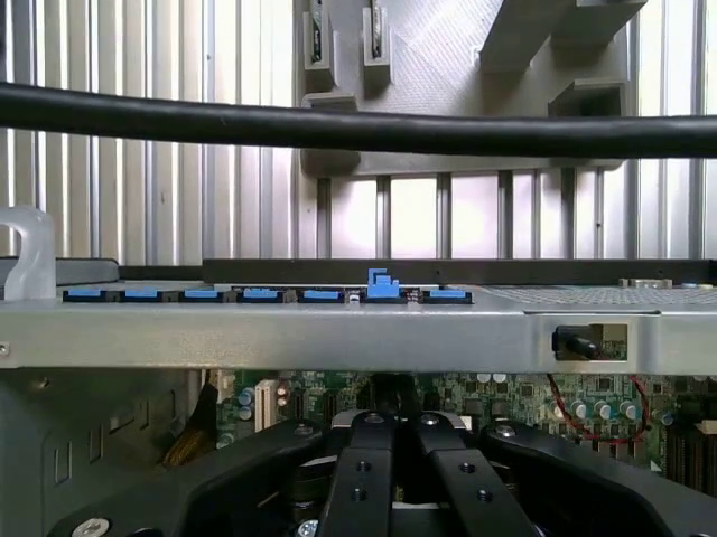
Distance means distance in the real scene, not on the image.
For the log: distance between the spot at pixel x=205, y=402 and the spot at pixel x=37, y=448? My estimate is 3in.
I want to know how far the spot at pixel x=606, y=110 is from the spot at pixel x=271, y=452. 10in
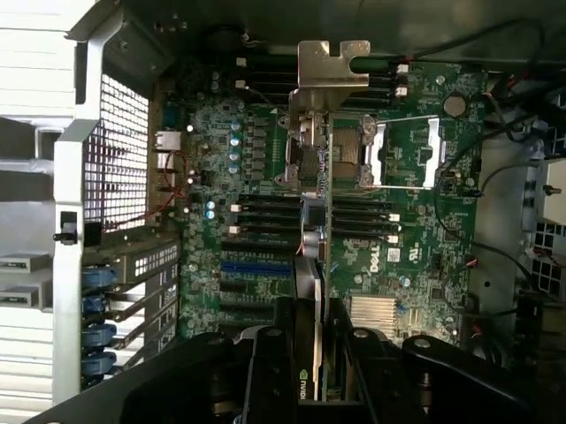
For the log: distance between the spot at pixel x=455, y=272 and the spot at pixel x=477, y=58? My estimate is 8in.
I want to know how far the spot at pixel x=509, y=189 is from the spot at pixel x=22, y=134. 20in
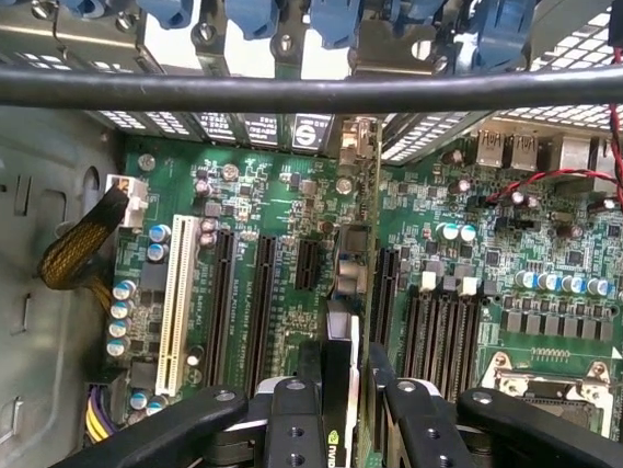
For the log: distance between the spot at pixel x=454, y=8 and the spot at pixel x=242, y=376? My estimate is 7in.
I want to know how far the spot at pixel x=484, y=179 is from the spot at pixel x=139, y=48. 7in
